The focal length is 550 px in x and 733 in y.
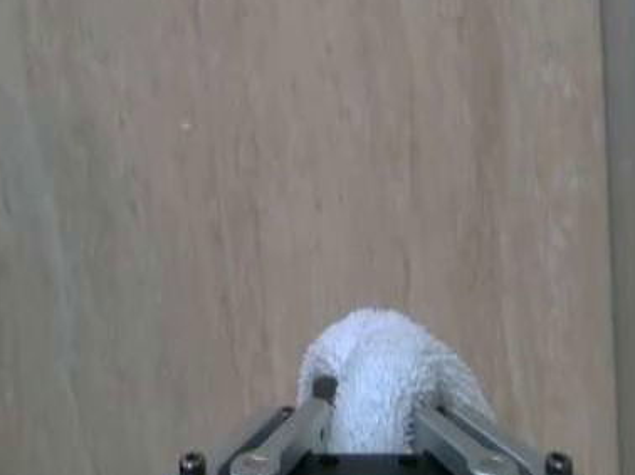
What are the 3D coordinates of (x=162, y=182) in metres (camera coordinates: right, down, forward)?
(-0.093, -0.025, 0.333)

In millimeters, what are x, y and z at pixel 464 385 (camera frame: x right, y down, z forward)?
(48, 36, 181)

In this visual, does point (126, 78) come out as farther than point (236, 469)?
Yes

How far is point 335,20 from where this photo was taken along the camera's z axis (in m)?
0.331

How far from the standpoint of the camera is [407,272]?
35.0cm

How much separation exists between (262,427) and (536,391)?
27.1 centimetres

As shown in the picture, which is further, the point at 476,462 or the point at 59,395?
the point at 59,395

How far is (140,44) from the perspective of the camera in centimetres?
32.5

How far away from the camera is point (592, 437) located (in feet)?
1.213

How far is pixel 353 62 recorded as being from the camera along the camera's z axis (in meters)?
0.335

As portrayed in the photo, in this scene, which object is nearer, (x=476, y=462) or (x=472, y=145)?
(x=476, y=462)

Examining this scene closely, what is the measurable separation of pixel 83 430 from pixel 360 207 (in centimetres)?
20.0

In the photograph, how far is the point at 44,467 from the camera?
345mm

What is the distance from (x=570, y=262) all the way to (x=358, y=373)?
0.236m

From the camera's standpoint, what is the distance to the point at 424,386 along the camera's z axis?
174 mm

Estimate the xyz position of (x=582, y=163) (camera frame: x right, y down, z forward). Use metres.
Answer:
(0.171, -0.036, 0.351)

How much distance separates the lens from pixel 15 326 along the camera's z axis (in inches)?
13.19

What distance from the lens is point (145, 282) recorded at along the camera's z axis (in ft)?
1.110

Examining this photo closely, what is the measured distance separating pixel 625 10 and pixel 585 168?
7.5 centimetres

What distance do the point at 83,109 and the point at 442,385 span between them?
0.819 feet

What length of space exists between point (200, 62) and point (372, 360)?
0.203 meters
